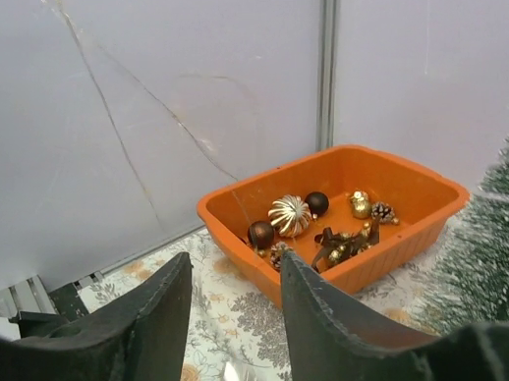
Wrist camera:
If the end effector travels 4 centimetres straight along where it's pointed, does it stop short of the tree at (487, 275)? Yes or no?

yes

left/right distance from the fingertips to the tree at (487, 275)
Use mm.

186 millimetres to the right

